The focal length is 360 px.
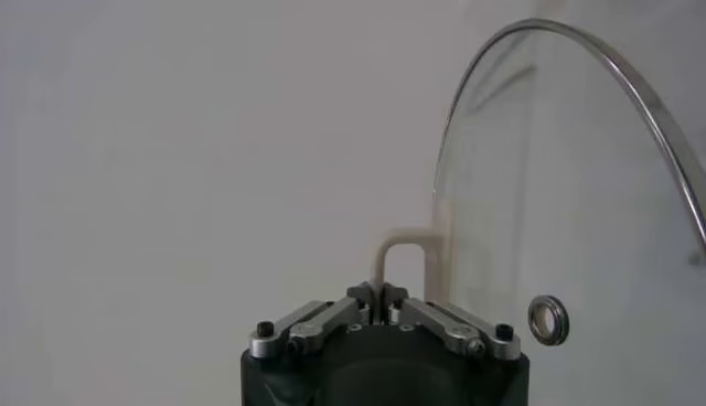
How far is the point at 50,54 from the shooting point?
1.691 feet

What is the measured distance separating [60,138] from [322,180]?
38.6cm

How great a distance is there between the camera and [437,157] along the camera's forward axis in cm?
52.3

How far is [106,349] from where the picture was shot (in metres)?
0.540

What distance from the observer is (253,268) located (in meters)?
0.535

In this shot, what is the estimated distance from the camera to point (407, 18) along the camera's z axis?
19.93 inches

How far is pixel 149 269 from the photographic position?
536mm

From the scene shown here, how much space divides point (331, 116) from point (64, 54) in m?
0.394

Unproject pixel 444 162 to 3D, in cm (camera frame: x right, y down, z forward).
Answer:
(12.9, -6.1, 52.6)

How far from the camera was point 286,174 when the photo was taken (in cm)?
52.4

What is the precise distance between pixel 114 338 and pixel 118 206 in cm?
19.8

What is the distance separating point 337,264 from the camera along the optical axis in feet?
1.754

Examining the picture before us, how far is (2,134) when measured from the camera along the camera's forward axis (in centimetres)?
52.1

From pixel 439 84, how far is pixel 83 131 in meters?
0.518

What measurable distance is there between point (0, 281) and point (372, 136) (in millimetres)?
586

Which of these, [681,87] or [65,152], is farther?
[65,152]

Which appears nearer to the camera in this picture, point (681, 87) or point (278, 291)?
point (681, 87)

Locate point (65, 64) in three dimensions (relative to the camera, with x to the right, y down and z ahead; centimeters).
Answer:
(-41.6, -20.1, 51.6)

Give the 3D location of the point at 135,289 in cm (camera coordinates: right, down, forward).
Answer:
(-32.8, 12.6, 53.7)

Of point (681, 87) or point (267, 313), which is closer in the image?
point (681, 87)

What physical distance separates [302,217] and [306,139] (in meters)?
0.112
